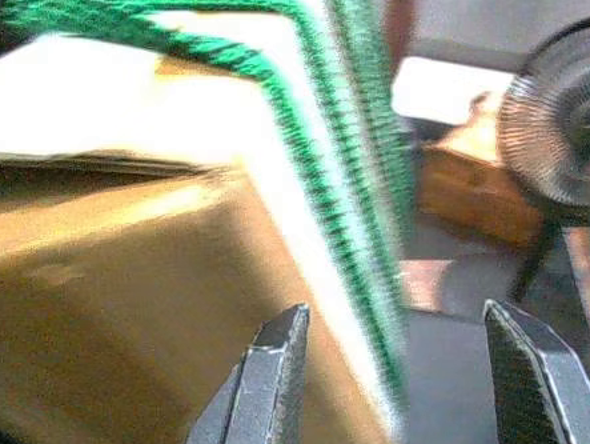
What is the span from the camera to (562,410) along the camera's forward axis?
73 mm

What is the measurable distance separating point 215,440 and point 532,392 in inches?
1.90

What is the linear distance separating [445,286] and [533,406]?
1052 millimetres

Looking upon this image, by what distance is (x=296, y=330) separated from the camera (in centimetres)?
9.6

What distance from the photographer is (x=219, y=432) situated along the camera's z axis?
7.5cm

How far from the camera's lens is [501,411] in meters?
0.10

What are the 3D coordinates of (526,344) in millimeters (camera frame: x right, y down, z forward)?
(38, 20, 86)

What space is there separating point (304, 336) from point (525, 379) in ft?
0.13

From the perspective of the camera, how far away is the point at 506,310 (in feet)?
0.33

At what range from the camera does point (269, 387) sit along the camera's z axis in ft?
0.26

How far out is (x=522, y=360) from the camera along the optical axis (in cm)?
8.6

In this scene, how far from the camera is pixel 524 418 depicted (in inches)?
3.28

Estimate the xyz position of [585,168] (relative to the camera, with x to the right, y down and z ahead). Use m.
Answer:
(0.465, -0.085, 0.847)

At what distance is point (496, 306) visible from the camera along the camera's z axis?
0.10m

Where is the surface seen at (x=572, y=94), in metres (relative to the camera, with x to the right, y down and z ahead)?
(0.433, -0.199, 0.835)
